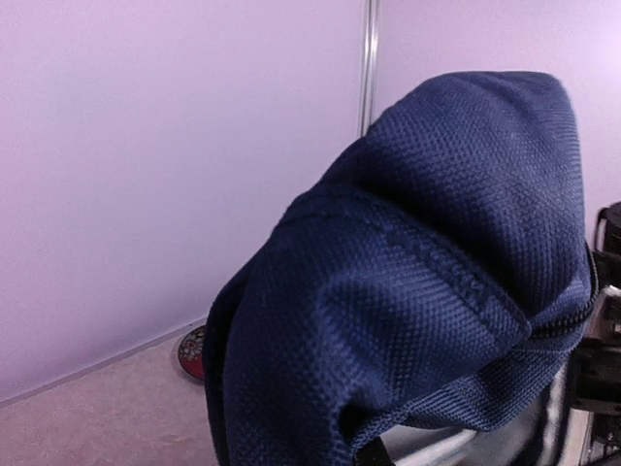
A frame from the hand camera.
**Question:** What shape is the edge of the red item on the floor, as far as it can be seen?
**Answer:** Curved

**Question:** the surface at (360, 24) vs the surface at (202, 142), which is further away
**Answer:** surface at (360, 24)

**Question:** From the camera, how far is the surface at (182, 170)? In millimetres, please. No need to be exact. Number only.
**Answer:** 556

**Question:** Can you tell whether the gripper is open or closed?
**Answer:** No, the gripper's jaws can't be seen clearly enough to tell.

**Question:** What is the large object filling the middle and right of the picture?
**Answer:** A folded fabric item with a zipper

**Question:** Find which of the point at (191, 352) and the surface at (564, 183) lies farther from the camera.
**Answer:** point at (191, 352)

